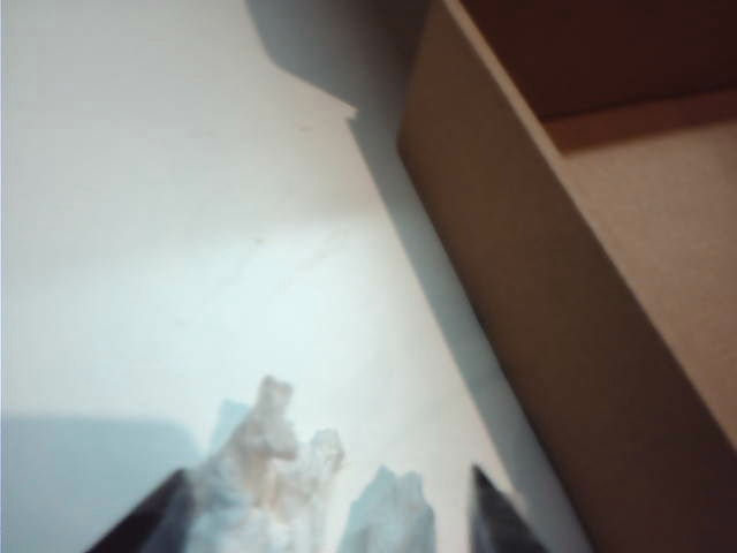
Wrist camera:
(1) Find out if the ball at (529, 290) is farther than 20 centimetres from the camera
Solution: Can't see any ball.
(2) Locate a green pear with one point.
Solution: No green pear visible.
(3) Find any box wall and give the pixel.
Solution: (553, 289)
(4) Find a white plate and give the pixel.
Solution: Not in this picture.
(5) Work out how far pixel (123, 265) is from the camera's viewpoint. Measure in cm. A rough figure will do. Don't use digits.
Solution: Fifteen centimetres.
